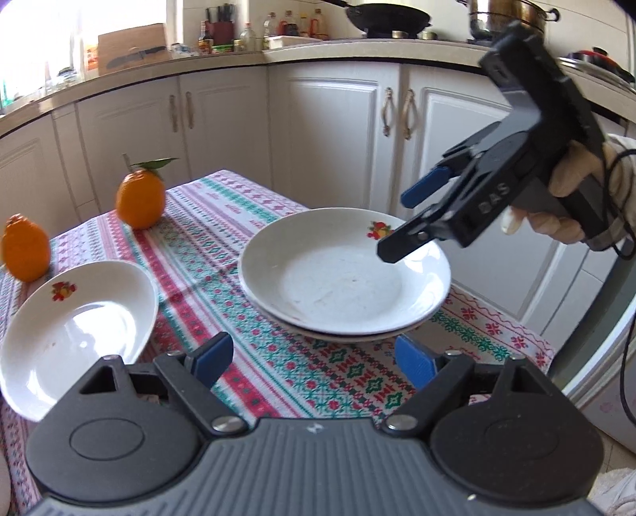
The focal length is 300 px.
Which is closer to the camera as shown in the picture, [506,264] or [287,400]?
[287,400]

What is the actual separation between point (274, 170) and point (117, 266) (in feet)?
3.642

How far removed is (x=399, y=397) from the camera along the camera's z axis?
18.2 centimetres

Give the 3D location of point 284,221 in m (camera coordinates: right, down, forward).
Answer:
(-0.031, -0.046, 0.292)

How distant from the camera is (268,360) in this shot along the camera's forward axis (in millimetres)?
209

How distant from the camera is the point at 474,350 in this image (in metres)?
0.209

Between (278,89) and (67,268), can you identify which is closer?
(67,268)

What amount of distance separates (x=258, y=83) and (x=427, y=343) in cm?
116.9

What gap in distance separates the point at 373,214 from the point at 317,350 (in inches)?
6.54

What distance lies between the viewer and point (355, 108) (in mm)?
791

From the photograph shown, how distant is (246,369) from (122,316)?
0.135 metres

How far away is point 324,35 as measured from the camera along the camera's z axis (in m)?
1.196

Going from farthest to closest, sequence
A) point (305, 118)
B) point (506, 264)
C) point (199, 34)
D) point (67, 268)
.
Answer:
point (199, 34), point (305, 118), point (506, 264), point (67, 268)

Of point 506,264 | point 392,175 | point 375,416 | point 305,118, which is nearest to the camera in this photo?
point 375,416

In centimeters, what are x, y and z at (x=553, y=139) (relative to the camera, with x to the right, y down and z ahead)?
(14.3, -7.6, 12.1)

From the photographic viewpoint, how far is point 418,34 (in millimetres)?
792

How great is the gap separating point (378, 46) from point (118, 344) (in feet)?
2.656

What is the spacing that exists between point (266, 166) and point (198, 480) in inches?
51.86

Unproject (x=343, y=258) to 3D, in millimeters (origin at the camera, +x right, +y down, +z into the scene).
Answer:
(28, -9, 290)

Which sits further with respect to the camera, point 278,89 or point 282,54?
point 278,89

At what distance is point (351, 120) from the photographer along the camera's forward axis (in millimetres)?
826

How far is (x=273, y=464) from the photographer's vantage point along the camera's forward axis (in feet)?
0.149

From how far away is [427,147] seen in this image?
69.7 cm
